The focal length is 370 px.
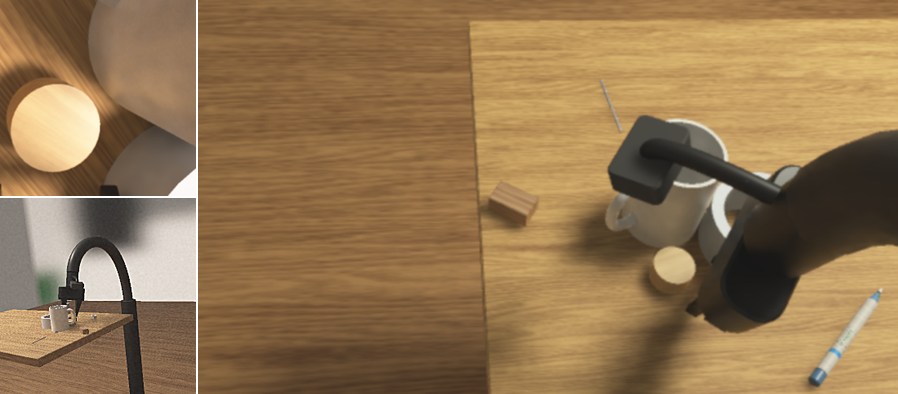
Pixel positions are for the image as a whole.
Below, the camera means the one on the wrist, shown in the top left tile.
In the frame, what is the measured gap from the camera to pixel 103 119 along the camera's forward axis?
0.18 meters

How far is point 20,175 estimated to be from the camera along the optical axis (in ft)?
0.57

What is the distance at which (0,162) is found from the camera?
169 mm

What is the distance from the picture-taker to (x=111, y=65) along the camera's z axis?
148mm

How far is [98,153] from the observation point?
7.23 inches

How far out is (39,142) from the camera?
0.15 meters

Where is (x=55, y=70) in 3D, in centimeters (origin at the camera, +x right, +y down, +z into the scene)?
(-1.9, -1.2, 16.9)

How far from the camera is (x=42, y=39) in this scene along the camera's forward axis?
165mm

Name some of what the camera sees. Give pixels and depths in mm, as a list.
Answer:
- cylinder [52, 124]: 152 mm

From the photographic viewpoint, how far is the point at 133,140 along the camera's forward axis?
0.618ft
